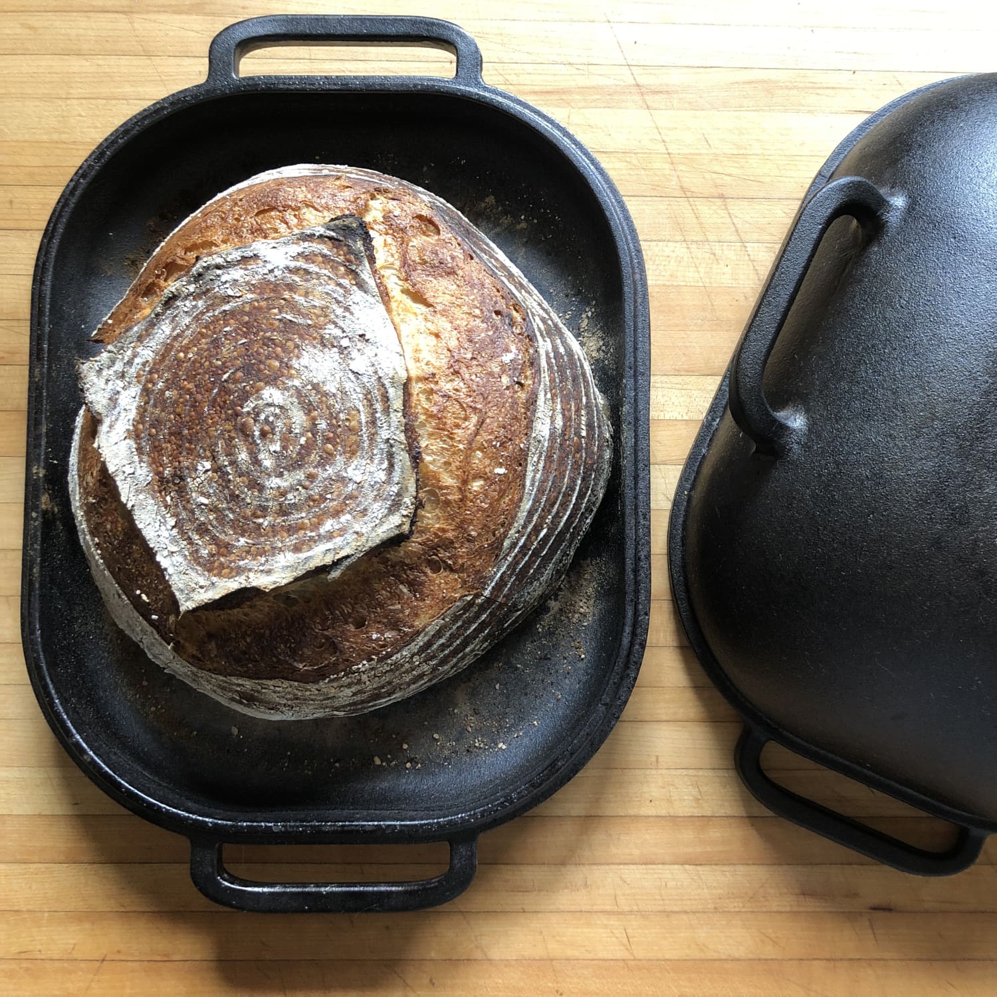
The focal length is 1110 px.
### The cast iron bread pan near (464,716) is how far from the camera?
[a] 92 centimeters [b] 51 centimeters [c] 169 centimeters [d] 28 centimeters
b

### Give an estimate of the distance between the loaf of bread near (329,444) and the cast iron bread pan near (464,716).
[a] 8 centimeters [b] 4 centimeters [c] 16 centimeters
c

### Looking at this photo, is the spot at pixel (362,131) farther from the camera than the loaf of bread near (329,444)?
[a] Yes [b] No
a

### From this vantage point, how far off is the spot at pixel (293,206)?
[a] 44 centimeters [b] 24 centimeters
a

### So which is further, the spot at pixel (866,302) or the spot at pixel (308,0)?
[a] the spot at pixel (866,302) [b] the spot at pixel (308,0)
b

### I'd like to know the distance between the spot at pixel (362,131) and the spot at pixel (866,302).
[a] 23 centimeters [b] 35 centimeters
a

